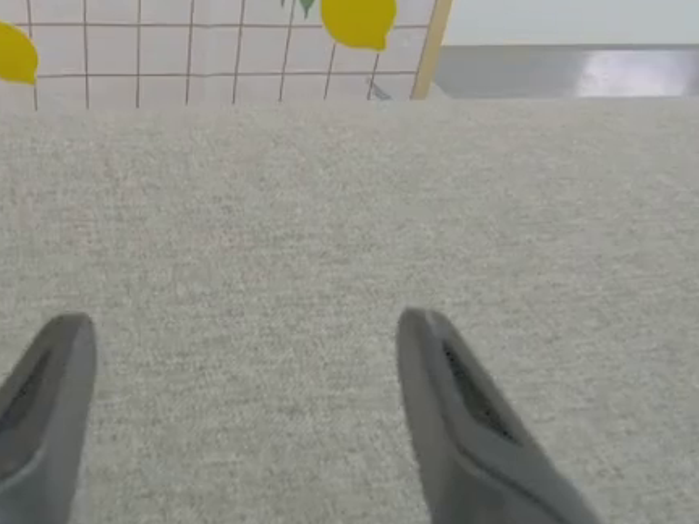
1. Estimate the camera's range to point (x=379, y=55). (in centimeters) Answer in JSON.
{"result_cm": 83.2}
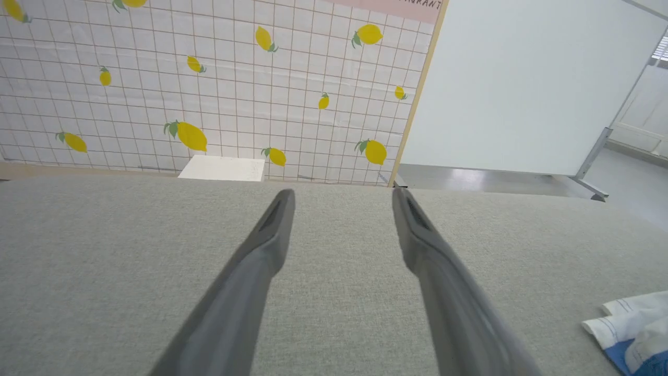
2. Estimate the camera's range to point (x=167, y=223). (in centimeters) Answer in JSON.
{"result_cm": 25.7}
